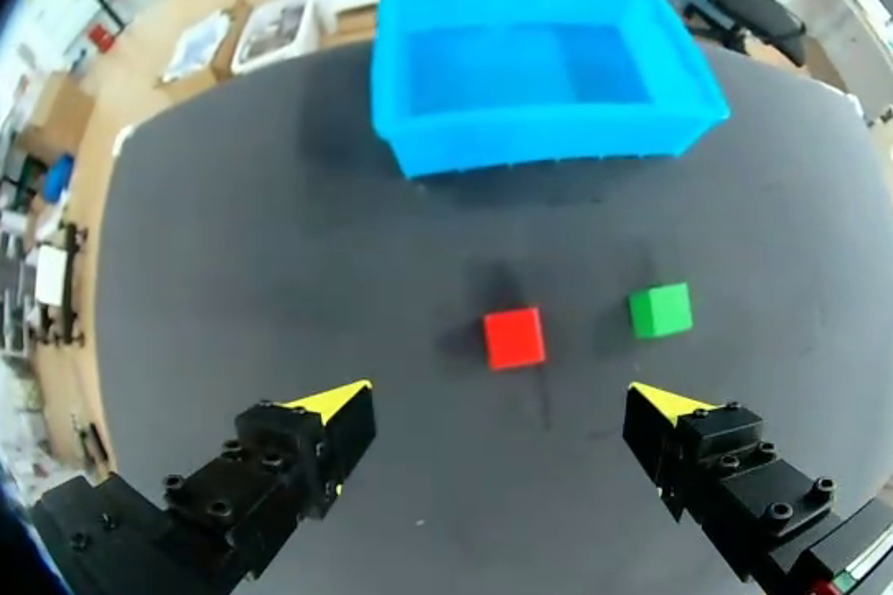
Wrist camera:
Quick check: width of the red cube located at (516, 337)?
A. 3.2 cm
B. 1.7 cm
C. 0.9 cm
A. 3.2 cm

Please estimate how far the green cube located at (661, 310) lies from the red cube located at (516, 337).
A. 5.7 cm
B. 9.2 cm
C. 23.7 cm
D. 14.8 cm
B. 9.2 cm

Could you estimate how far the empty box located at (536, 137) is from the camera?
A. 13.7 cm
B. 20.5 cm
B. 20.5 cm

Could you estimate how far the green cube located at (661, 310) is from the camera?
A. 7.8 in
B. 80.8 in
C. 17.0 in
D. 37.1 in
A. 7.8 in

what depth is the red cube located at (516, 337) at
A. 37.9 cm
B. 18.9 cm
B. 18.9 cm

